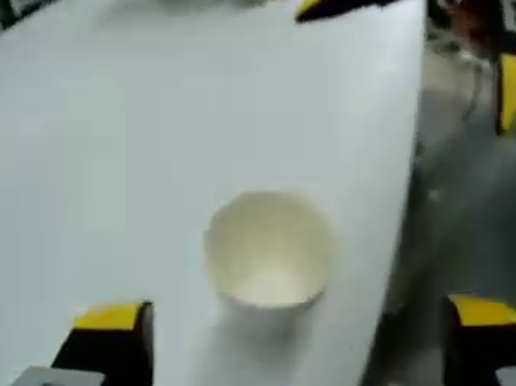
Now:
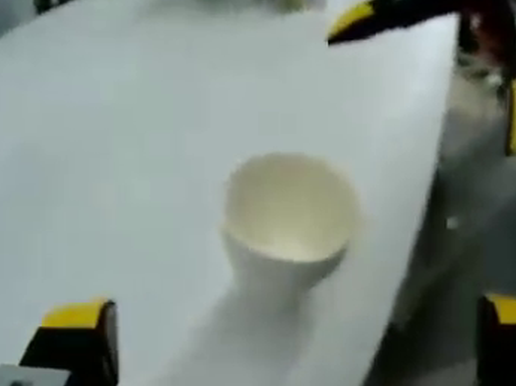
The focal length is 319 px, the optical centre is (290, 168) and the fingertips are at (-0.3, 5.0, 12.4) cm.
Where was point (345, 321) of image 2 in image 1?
[336, 325]
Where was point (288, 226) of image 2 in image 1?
[270, 262]
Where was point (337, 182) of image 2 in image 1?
[313, 216]
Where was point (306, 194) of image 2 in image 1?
[284, 232]
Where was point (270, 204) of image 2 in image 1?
[250, 240]
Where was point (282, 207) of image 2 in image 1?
[262, 246]
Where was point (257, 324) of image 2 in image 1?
[250, 344]
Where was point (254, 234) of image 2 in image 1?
[236, 273]
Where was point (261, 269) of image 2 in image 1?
[249, 308]
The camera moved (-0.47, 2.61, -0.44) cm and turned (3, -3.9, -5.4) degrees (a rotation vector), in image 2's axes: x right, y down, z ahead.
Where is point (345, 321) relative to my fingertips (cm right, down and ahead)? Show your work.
In image 1: (336, 325)
Lens distortion: too large to triangulate
Depth by eye ≈ 22.9 cm
Right of the camera ≈ 4.3 cm
Down from the camera ≈ 12.1 cm
Offset = (right, down, depth) - fingertips = (4.3, 12.1, 22.9) - (-0.3, 5.0, 12.4) = (4.6, 7.1, 10.5) cm
Between the fingers? no
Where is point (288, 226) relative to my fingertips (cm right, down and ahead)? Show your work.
In image 1: (270, 262)
Lens distortion: small
Without the rotation = (270, 262) rotated by (-3, 3.9, 5.4) degrees = (282, 279)
Disparity in y = 279 - 226 = 53 px
Pixels from centre = 279 - 168 = 111 px
Depth = (focal length · move down - pixels from centre · move ahead) / disparity = (319 · 2.61 - 111 · (-0.44)) / 53 = (832.59 - (-48.84)) / 53 = 881.43 / 53 = 16.6 cm
Right of the camera = (x - centre x) · depth / focal length = (288 - 290) · 16.6 / 319 = -0.1 cm
Down from the camera = (y - centre y) · depth / focal length = (226 - 168) · 16.6 / 319 = 3.0 cm
Offset = (right, down, depth) - fingertips = (-0.1, 3.0, 16.6) - (-0.3, 5.0, 12.4) = (0.2, -2.0, 4.2) cm
Between the fingers? no
